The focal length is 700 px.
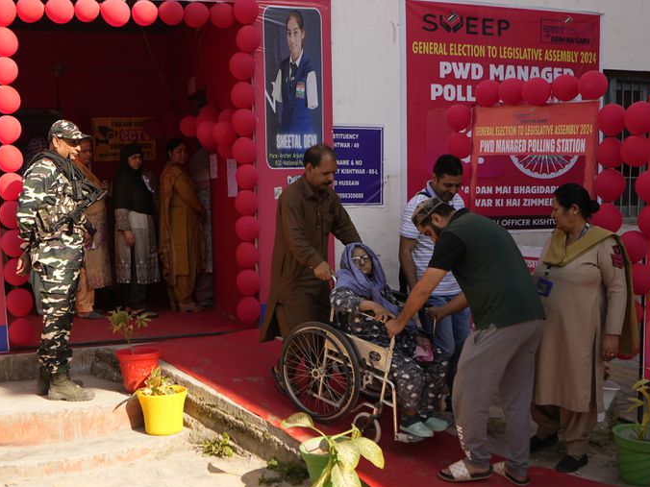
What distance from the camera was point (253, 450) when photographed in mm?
4529

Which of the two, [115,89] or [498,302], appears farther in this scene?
[115,89]

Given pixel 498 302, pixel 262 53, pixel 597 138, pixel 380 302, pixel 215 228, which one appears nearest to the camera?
pixel 498 302

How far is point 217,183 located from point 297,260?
2678 millimetres

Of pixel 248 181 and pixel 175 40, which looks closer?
pixel 248 181

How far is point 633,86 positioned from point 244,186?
4.99 m

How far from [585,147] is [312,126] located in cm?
240

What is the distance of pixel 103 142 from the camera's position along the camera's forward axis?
28.0ft

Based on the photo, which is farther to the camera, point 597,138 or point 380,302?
point 597,138

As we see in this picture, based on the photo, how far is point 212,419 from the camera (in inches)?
192

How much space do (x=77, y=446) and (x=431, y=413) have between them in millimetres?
2384

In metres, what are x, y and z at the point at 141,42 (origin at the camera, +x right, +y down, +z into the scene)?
(-2.29, -2.51, 8.69)

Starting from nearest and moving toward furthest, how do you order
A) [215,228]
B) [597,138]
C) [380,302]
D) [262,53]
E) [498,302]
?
[498,302], [380,302], [597,138], [262,53], [215,228]

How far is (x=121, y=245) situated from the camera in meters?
6.94

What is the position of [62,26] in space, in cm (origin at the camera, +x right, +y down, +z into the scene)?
(-312, -259, 825)

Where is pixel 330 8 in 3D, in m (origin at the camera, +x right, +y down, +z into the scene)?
(0.05, -2.18, 6.48)

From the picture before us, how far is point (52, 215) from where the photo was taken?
477cm

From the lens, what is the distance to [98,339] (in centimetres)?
597

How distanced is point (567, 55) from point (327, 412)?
5155 millimetres

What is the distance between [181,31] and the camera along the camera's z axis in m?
8.25

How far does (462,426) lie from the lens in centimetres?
377

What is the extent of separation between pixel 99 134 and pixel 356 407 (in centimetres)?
574

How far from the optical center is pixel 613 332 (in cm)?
402
